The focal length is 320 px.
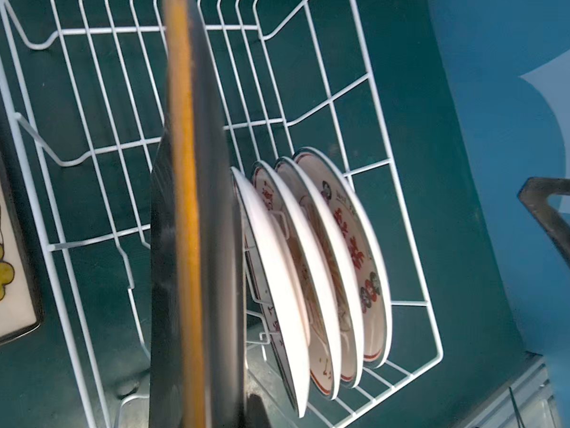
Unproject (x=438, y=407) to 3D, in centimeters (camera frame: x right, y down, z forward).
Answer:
(22.3, 27.4, 53.8)

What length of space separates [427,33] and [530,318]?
49.3 centimetres

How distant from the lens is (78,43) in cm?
27.1

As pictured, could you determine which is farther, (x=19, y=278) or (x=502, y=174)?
(x=502, y=174)

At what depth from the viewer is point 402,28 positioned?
55.8 centimetres

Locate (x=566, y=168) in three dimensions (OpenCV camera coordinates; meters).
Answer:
(0.402, -0.064, 0.566)

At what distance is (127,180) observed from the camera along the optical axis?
0.290 m

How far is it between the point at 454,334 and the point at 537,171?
0.271 meters

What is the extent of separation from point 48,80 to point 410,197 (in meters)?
0.499

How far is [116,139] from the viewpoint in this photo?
11.15 inches

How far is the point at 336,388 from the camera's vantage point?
0.739 ft

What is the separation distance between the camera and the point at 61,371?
255 mm

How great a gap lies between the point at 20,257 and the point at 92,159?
0.103m

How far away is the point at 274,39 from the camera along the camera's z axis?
40.6 centimetres

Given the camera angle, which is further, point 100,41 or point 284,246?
point 100,41

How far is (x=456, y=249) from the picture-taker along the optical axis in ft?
1.943

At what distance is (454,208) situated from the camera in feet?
1.963

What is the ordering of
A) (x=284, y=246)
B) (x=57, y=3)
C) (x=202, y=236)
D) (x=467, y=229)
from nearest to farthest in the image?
(x=202, y=236) < (x=284, y=246) < (x=57, y=3) < (x=467, y=229)

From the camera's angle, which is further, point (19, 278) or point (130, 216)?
point (130, 216)

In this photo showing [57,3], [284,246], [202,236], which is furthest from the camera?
[57,3]

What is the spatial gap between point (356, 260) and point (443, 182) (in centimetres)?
40.7

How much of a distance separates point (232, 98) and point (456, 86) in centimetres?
44.8

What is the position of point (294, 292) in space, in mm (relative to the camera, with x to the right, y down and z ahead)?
(3, 46, 203)
